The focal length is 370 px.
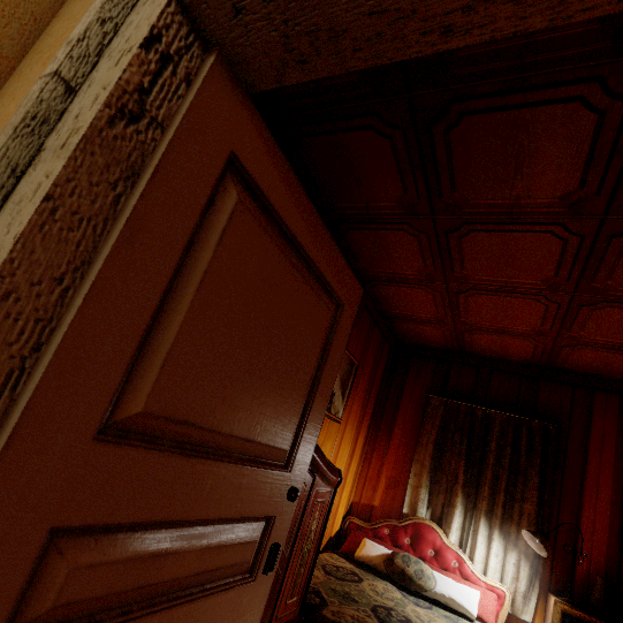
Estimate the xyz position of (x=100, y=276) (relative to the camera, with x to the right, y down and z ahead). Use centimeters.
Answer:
(-37, -6, 64)

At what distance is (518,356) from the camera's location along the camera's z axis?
3.92 metres

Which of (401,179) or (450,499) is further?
(450,499)

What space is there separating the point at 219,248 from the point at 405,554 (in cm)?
354

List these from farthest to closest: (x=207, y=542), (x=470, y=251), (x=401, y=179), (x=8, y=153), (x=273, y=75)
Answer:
(x=470, y=251)
(x=401, y=179)
(x=207, y=542)
(x=273, y=75)
(x=8, y=153)

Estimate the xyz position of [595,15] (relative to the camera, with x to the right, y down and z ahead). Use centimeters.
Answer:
(42, -43, 58)

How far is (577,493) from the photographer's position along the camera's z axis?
3432mm

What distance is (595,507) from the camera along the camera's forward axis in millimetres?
3342

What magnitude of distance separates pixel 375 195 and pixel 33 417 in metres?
2.14

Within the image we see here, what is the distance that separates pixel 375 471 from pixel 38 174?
4285 millimetres

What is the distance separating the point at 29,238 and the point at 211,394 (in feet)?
1.69

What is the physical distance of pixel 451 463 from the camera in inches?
149

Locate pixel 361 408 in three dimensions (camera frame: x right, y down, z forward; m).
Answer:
(0.53, 1.05, 3.96)

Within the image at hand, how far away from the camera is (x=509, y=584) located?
3.22 m

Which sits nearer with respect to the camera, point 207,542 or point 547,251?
point 207,542

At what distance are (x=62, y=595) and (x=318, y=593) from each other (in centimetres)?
222

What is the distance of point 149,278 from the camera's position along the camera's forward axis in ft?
2.37

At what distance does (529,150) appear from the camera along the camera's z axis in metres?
1.73

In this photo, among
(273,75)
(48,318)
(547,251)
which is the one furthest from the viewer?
(547,251)

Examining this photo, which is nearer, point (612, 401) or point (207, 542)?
point (207, 542)

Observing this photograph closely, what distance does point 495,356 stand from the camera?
4.13 m

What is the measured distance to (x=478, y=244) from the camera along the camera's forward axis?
8.05 ft

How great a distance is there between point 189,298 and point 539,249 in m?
2.26
